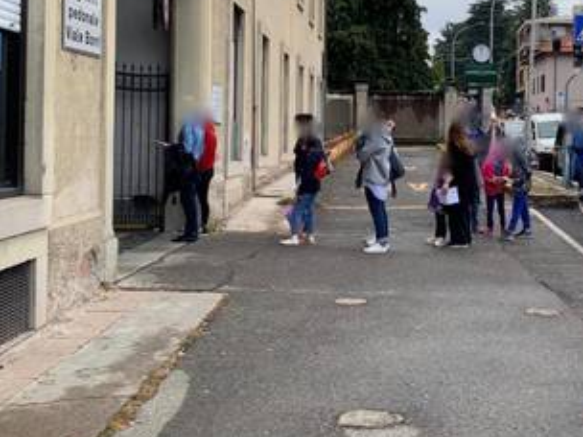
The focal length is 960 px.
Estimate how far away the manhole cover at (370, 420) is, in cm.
498.6
